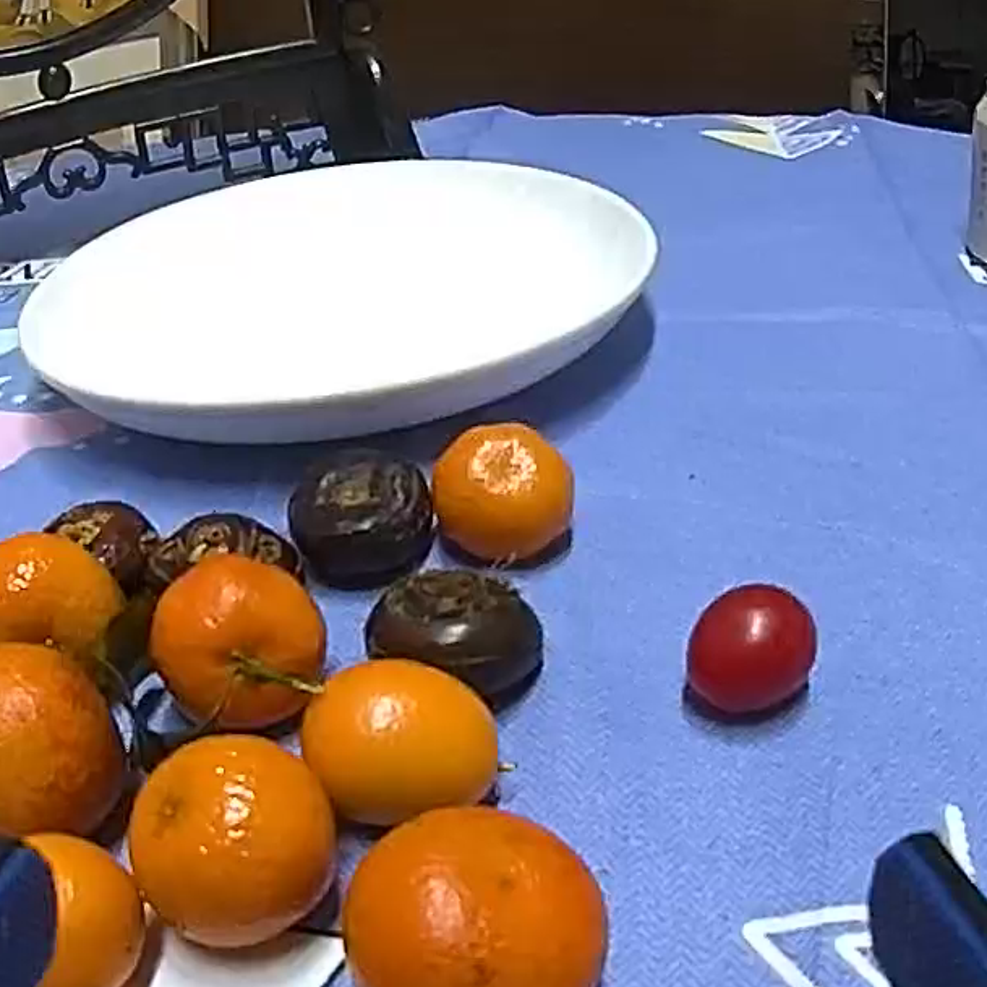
Scanning this image right to left, as in Arabic, would you reach the red tomato located at (751, 657) after or before the centre? Answer: before
To tow the red tomato located at (751, 657) toward the nearer side edge of the picture, do you pull it right? Answer: yes
